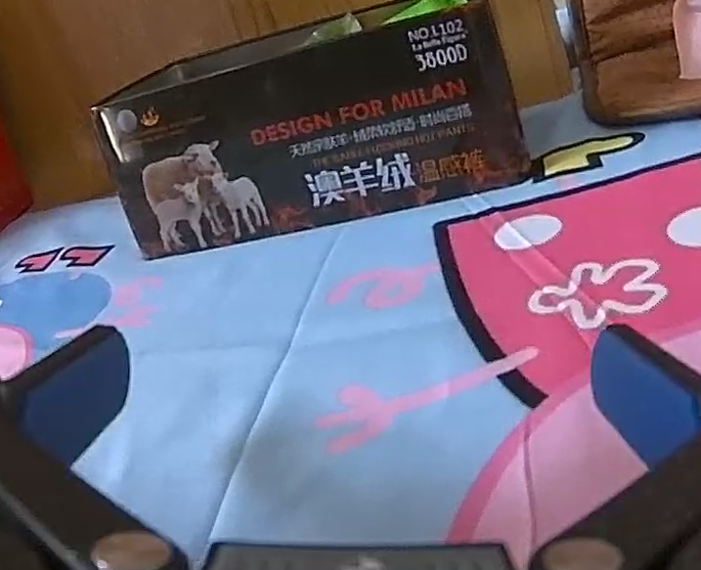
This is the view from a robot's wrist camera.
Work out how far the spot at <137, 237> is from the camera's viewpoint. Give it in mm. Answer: Somewhere near 376 mm.
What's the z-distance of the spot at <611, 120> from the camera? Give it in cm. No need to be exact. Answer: 35 cm.
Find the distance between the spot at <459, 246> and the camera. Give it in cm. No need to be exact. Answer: Its depth is about 29 cm.
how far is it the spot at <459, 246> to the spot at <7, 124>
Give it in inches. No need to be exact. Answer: They're about 17 in apart.
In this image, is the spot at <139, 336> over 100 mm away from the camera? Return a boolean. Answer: True
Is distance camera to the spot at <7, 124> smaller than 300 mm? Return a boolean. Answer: False
